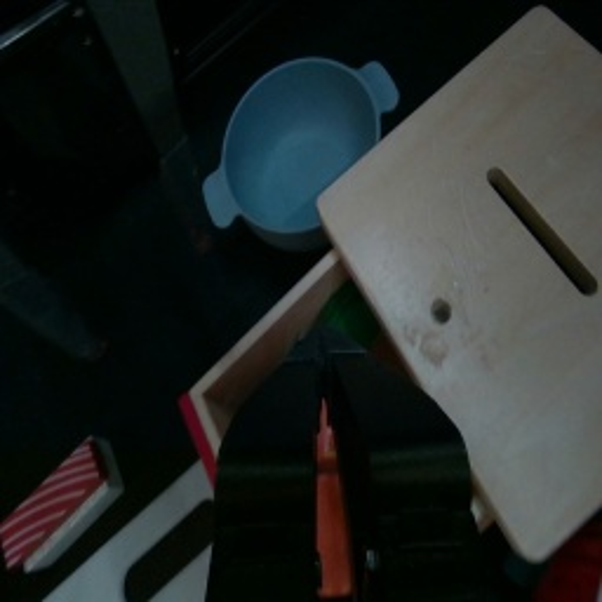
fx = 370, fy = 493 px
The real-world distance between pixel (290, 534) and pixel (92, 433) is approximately 288 millimeters.
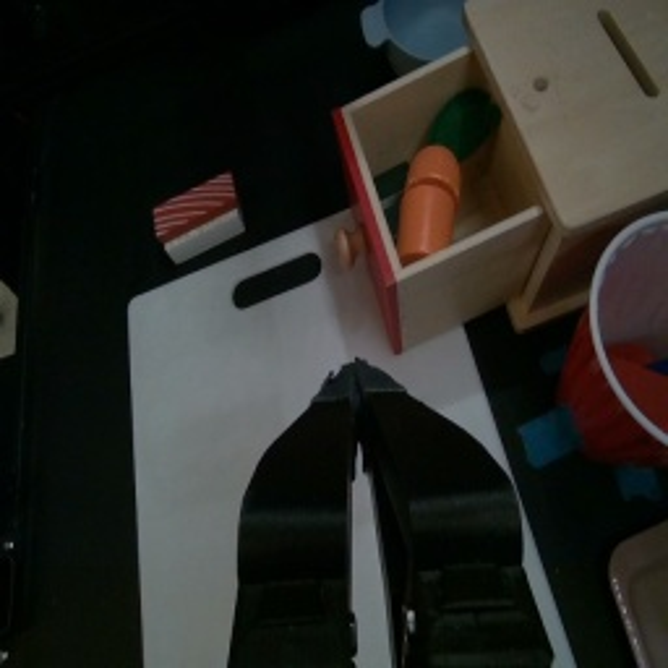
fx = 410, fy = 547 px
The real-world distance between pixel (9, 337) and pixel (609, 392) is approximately 484 millimeters.
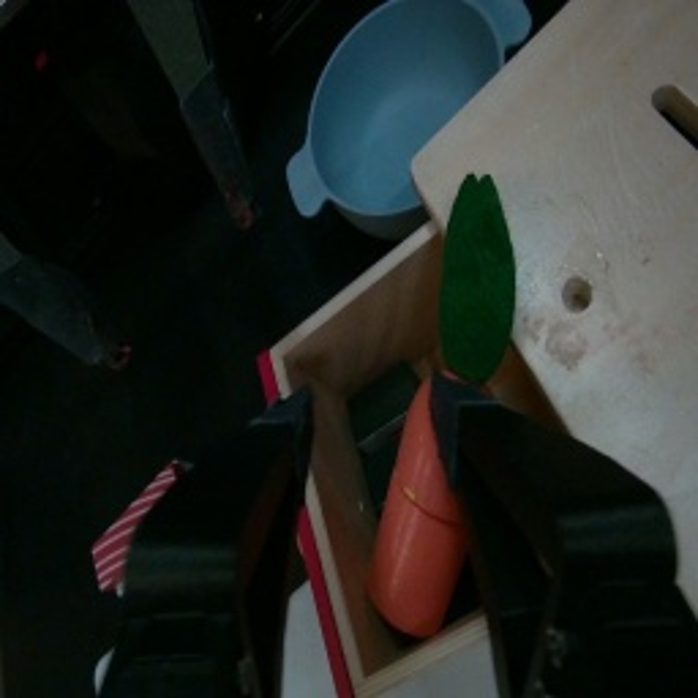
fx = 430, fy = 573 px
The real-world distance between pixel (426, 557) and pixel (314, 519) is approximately 45 millimeters.
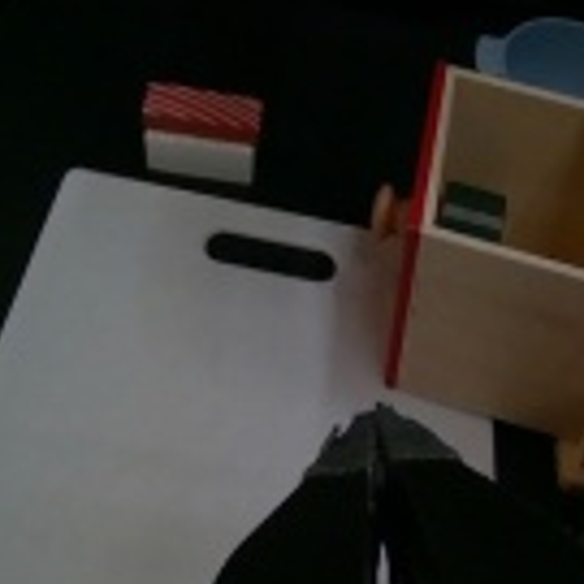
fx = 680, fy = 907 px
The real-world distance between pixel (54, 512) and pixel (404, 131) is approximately 325 millimeters.
